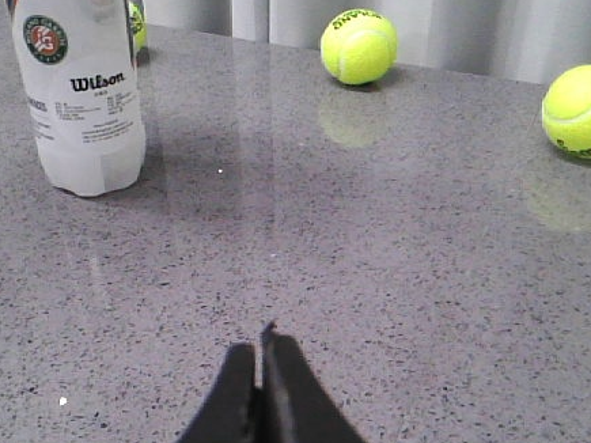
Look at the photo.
[request] Camera-to-spot at pixel [372, 98] range?
(A) 606mm
(B) 367mm
(C) 222mm
[reply] A
[request] Which is closer to where the photo was taken from, the spot at pixel [36, 181] or the spot at pixel [590, 420]?
(A) the spot at pixel [36, 181]
(B) the spot at pixel [590, 420]
[reply] B
[request] Between the spot at pixel [205, 423] and the spot at pixel [470, 243], how much farther out is the latter?
(A) 718mm
(B) 339mm
[reply] B
[request] please estimate depth for the spot at pixel [454, 261]
(A) 410mm
(B) 850mm
[reply] A
[request] Between the spot at pixel [470, 243] and the spot at pixel [590, 420], how far is it?
(A) 279mm
(B) 136mm
(C) 195mm
(D) 400mm
[reply] B
[request] How far from the spot at pixel [454, 261] is the spot at pixel [205, 423]?
(A) 341mm
(B) 182mm
(C) 637mm
(D) 98mm
[reply] A
[request] How far does the spot at pixel [412, 287] lie from the point of view of this shot?
(A) 686mm
(B) 219mm
(C) 1213mm
(D) 388mm
[reply] D
